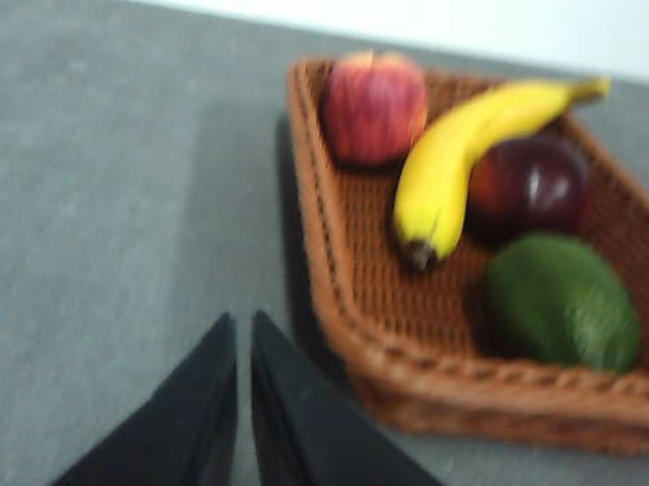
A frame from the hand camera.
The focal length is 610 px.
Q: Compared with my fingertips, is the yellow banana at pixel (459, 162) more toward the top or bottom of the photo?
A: top
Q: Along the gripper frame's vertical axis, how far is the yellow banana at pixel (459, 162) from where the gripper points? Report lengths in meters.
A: 0.043 meters down
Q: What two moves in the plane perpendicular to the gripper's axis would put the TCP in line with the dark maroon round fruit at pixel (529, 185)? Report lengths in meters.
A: 0.153 meters right, 0.046 meters down
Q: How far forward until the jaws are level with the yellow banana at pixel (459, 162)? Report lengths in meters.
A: 0.238 meters
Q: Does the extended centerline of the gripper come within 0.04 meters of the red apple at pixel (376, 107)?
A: nope
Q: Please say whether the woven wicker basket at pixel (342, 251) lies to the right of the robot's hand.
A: yep
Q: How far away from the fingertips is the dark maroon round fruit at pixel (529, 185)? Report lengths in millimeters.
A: 260 millimeters
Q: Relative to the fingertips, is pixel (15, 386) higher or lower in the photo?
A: lower
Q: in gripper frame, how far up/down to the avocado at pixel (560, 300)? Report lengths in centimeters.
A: 6.3 centimeters down
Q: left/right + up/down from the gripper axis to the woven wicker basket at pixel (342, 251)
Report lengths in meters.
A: 0.040 meters right, 0.046 meters down
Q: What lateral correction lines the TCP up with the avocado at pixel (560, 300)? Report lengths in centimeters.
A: 12.9 centimeters right
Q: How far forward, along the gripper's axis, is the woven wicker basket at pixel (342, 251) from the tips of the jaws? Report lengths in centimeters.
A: 12.7 centimeters
